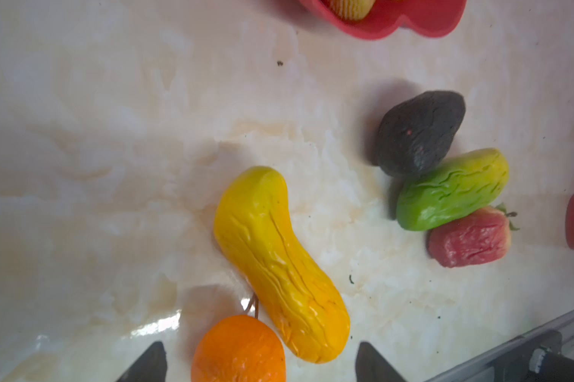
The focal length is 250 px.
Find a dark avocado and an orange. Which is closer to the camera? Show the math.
Dark avocado: at (418, 127), depth ≈ 17.1 cm
Orange: at (239, 360), depth ≈ 12.2 cm
Compare the depths: 12.2 < 17.1
Closer to the camera: orange
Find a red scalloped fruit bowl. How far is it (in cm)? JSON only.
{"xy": [428, 12], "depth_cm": 17.8}
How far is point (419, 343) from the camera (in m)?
0.254
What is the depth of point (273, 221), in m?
0.124
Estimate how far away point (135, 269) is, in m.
0.138
